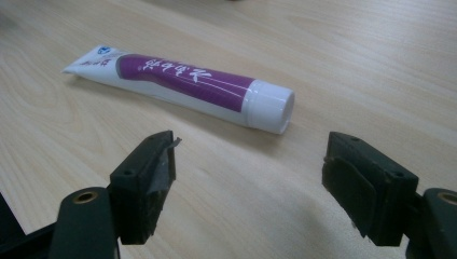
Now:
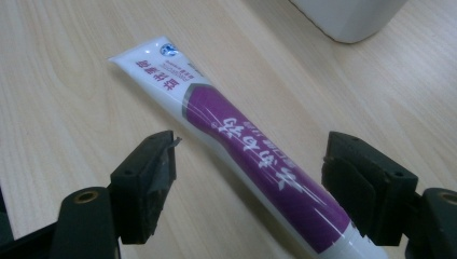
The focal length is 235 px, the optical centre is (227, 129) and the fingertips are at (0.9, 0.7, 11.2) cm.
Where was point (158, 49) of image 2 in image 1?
[96, 52]
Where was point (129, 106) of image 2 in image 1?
[86, 98]
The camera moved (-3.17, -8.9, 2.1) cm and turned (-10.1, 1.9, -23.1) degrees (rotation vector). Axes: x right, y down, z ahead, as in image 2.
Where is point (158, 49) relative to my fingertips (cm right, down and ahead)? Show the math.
Same point in image 1: (96, 52)
Lens distortion: small
Without the rotation = (96, 52) rotated by (10.1, -1.9, 23.1) degrees = (127, -52)
Parallax in y = -52 − 49 = -101 px
Pixels from centre = -52 − 129 = -181 px
Depth = (focal length × move down − pixels from centre × move ahead) ÷ parallax = (235 × (-8.9) − (-181) × 2.1) ÷ (-101) = (-2091.5 − (-380.1)) ÷ (-101) = -1711.4 ÷ (-101) = 16.9 cm
Right of the camera = (x − centre x) × depth ÷ focal length = (158 − 227) × 16.9 ÷ 235 = -5.0 cm
Down from the camera = (y − centre y) × depth ÷ focal length = (49 − 129) × 16.9 ÷ 235 = -5.8 cm
From the fingertips = (right, down, depth) − fingertips = (-5.0, -5.8, 16.9) − (0.9, 0.7, 11.2) = (-5.9, -6.5, 5.7) cm
Between the fingers? no
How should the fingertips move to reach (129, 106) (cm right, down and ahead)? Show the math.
Same point in image 1: (86, 98)
Lens distortion: small
Without the rotation = (86, 98) rotated by (10.1, -1.9, 23.1) degrees = (100, -6)
Parallax in y = -6 − 106 = -112 px
Pixels from centre = -6 − 129 = -135 px
Depth = (focal length × move down − pixels from centre × move ahead) ÷ parallax = (235 × (-8.9) − (-135) × 2.1) ÷ (-112) = (-2091.5 − (-283.5)) ÷ (-112) = -1808 ÷ (-112) = 16.1 cm
Right of the camera = (x − centre x) × depth ÷ focal length = (129 − 227) × 16.1 ÷ 235 = -6.7 cm
Down from the camera = (y − centre y) × depth ÷ focal length = (106 − 129) × 16.1 ÷ 235 = -1.6 cm
From the fingertips = (right, down, depth) − fingertips = (-6.7, -1.6, 16.1) − (0.9, 0.7, 11.2) = (-7.6, -2.3, 4.9) cm
Between the fingers? no
